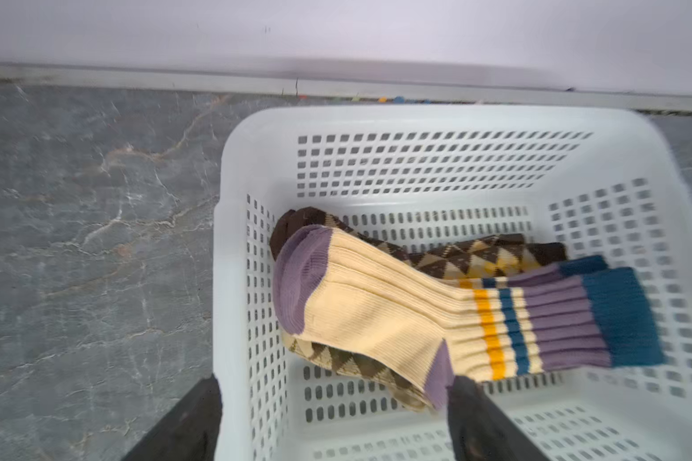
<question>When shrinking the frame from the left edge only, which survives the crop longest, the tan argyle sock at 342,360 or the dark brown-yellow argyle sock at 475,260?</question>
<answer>The dark brown-yellow argyle sock</answer>
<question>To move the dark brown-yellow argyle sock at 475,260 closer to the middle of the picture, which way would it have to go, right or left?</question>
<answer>Left</answer>
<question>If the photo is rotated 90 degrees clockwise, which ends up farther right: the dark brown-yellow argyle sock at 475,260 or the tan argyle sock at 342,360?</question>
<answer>The dark brown-yellow argyle sock</answer>
